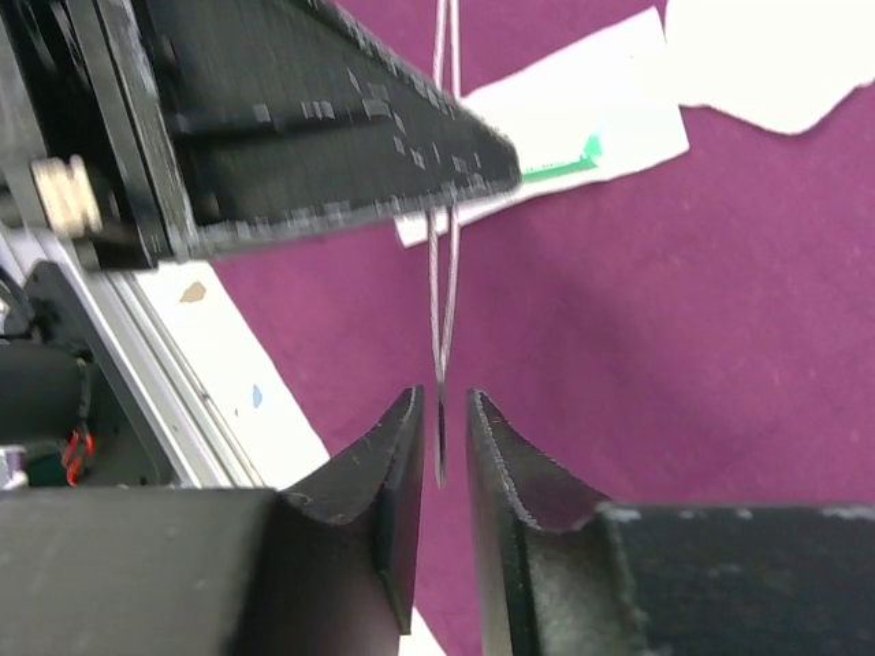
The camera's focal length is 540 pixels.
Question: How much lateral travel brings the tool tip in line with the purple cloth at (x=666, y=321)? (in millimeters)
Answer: Around 82 mm right.

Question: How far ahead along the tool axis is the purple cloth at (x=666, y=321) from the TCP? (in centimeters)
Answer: Around 5.0 cm to go.

